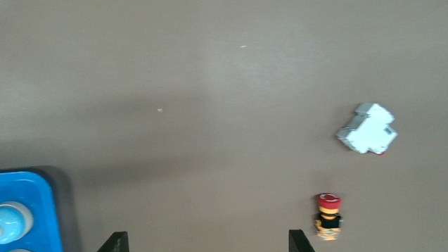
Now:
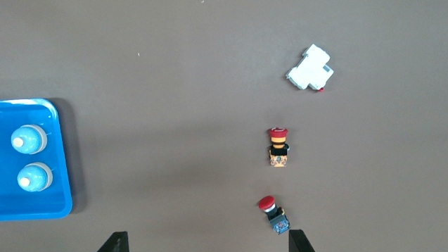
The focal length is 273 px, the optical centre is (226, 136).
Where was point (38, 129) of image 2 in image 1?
[20, 208]
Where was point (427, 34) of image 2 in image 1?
out of view
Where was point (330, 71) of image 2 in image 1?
[393, 133]
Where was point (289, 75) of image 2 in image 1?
[344, 137]
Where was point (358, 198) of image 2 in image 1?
out of view
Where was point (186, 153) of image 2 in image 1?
[217, 226]
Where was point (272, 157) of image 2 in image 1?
[322, 229]
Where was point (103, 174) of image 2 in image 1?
out of view
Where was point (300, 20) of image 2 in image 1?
[355, 71]
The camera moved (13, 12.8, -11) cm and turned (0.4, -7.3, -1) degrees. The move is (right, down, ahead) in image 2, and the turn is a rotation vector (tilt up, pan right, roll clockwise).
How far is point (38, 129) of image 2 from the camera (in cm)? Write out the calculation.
Match in image 1: (20, 208)
Lens distortion: small
With the camera's turn undone = (20, 208) rotated by (-0.4, 7.3, 1) degrees = (69, 201)
Parallax in y = 201 - 129 = 72 px
Pixels from centre = 201 - 136 = 65 px
Depth = (focal length · move down - pixels from centre · move ahead) / parallax = (273 · 12.8 - 65 · (-11)) / 72 = (3494.4 - (-715)) / 72 = 4209.4 / 72 = 58.5 cm
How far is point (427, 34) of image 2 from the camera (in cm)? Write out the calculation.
Match in image 1: out of view, so can't triangulate
Estimated depth ≈ 53.1 cm
